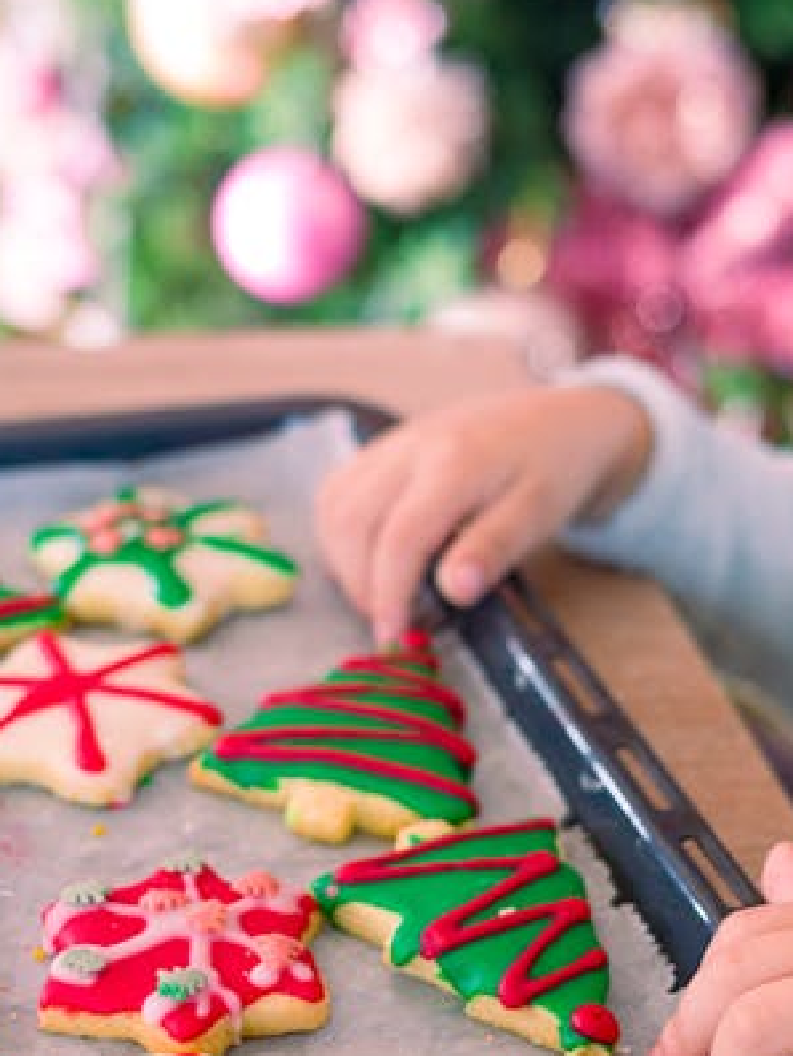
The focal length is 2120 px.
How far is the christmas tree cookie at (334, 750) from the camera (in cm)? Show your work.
Opposite edges: (196, 783), (451, 686)
Real size: about 10.2 cm
Apparent size = sqrt((451 - 196)^2 + (783 - 686)^2) = 273 px
Distance = focal length * real size / apparent size = 2120 * 10.2 / 273 = 79.2 cm
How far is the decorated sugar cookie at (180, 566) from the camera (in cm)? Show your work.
Opposite edges: (34, 566), (297, 566)
Real size: about 11.4 cm
Apparent size = 297 - 34 = 263 px
Distance = focal length * real size / apparent size = 2120 * 11.4 / 263 = 91.9 cm
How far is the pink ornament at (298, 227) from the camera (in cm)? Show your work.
Opposite edges: (288, 147), (288, 308)
Real size: about 13.1 cm
Apparent size = 308 - 147 = 161 px
Distance = focal length * real size / apparent size = 2120 * 13.1 / 161 = 172.5 cm
